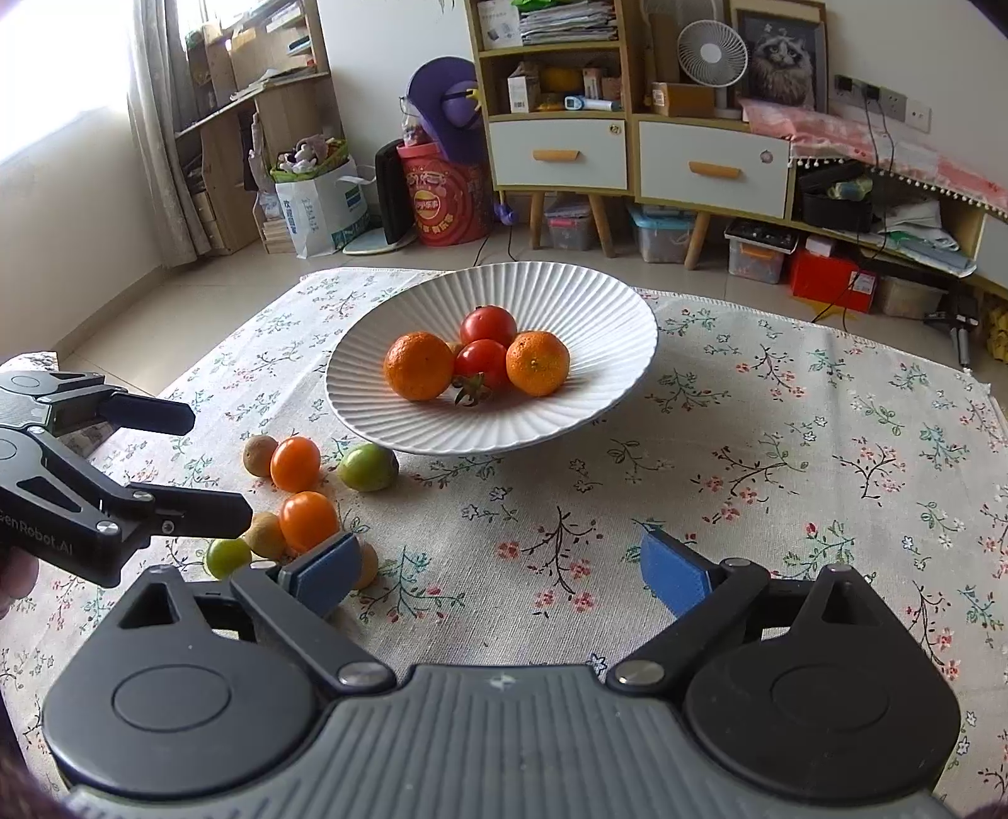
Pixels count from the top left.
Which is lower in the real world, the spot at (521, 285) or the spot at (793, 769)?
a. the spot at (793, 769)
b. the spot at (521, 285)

b

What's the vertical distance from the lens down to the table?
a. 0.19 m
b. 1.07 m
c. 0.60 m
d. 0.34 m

a

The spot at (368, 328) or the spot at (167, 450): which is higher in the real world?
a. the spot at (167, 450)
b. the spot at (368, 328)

b

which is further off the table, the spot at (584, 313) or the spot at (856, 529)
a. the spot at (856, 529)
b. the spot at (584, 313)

b

